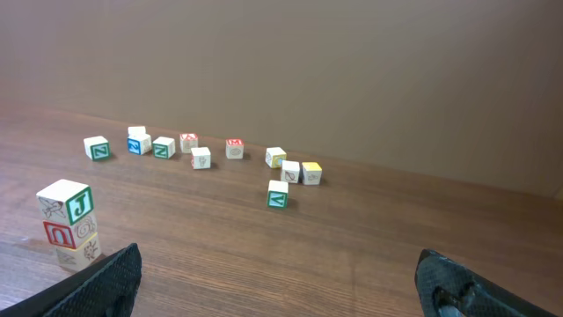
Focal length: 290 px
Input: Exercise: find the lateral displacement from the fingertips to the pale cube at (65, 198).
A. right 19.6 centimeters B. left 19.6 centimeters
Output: B
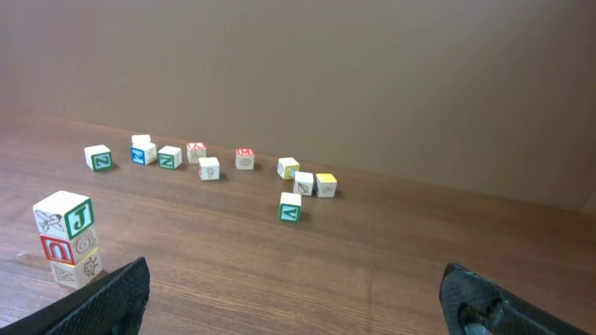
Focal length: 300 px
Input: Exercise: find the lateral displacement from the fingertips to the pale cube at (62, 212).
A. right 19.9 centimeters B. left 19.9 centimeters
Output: B
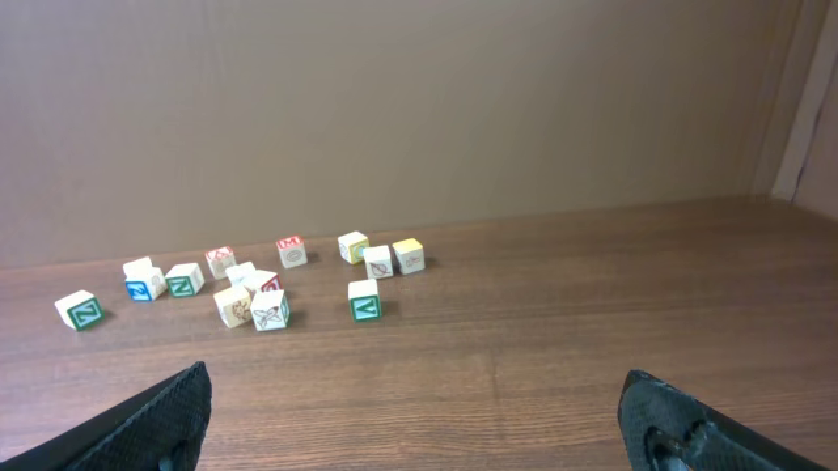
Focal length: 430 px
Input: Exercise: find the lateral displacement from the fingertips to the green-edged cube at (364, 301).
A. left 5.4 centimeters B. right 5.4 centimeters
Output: A
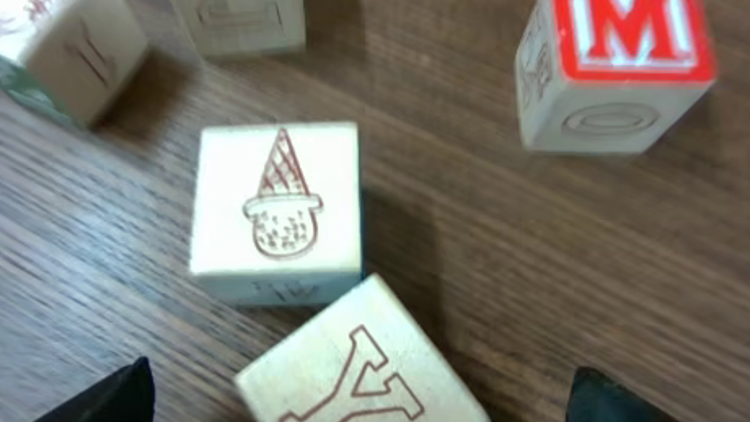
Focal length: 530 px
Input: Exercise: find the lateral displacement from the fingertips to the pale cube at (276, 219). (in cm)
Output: Left 1.6 centimeters
